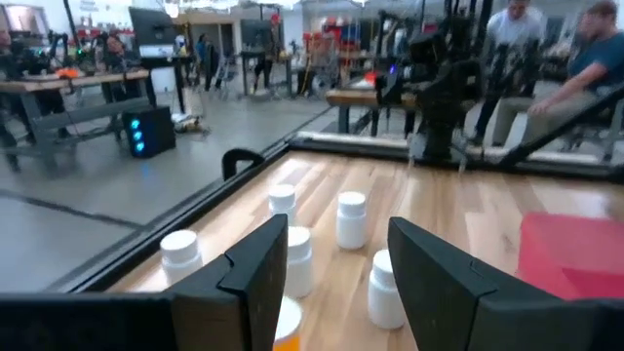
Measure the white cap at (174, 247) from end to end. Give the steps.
Actual span ≈ 3.6 cm
Edges: (161, 250), (197, 244)
Span in pixels = √((197 − 161)² + (250 − 244)²) = 36 px
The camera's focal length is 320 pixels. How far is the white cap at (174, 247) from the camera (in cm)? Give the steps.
Depth = focal length × actual span ÷ span in pixels = 320 × 3.6 ÷ 36 = 32.0 cm
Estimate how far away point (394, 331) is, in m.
0.308
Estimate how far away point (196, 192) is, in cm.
236.4
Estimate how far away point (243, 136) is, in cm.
353.0
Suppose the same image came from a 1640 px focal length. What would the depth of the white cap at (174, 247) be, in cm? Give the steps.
Depth = focal length × actual span ÷ span in pixels = 1640 × 3.6 ÷ 36 = 164.0 cm
